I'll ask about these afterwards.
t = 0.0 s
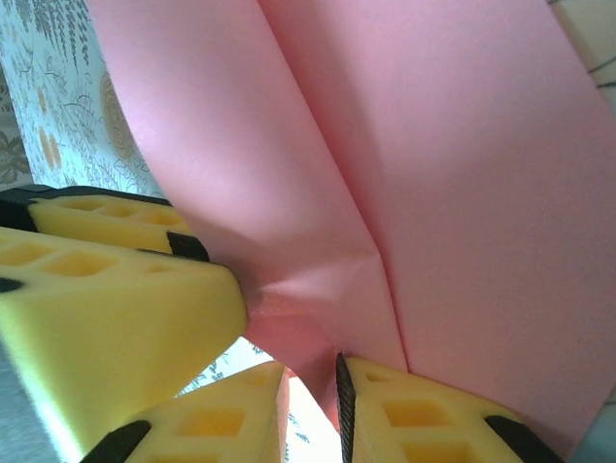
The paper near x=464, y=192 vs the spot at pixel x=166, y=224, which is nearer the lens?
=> paper near x=464, y=192
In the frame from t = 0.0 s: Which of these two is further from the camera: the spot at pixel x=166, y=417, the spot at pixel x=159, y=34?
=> spot at pixel x=159, y=34
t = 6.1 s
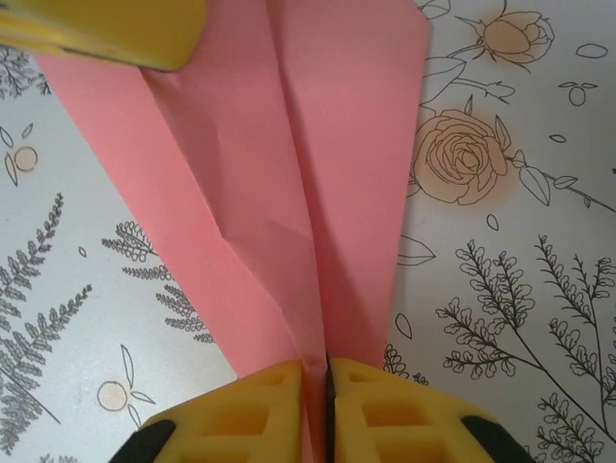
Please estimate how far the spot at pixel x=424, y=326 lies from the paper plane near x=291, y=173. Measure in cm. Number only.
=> 5.4
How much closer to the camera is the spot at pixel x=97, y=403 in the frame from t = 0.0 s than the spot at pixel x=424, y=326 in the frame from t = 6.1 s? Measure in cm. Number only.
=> 3.7
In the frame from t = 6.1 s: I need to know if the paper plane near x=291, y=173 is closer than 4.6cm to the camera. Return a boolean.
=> false
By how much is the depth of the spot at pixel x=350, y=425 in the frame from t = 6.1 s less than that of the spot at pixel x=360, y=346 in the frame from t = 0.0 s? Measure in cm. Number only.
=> 2.6
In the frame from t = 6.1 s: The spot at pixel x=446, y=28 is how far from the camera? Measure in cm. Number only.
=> 10.8
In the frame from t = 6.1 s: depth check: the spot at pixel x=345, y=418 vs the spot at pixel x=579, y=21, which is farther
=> spot at pixel x=579, y=21
